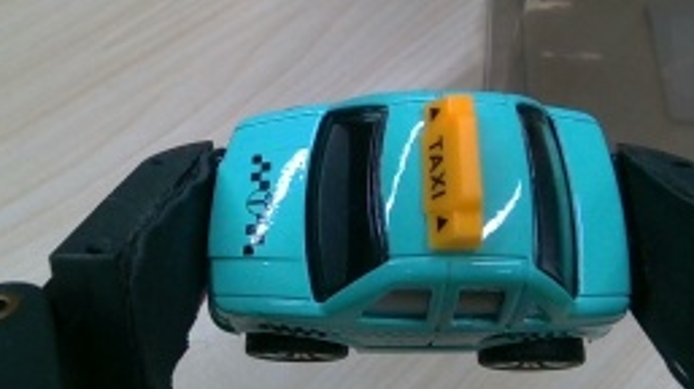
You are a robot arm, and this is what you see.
What would the teal toy taxi measure tip to tip in centimetres? Number only.
Answer: 5.3
Give me the range from the camera to the teal toy taxi. Use centimetres. Number only.
Answer: 6.6
Estimate the teal toy taxi's real width, not how big it looks in the image. Use centimetres. Number only.
Answer: 3.4
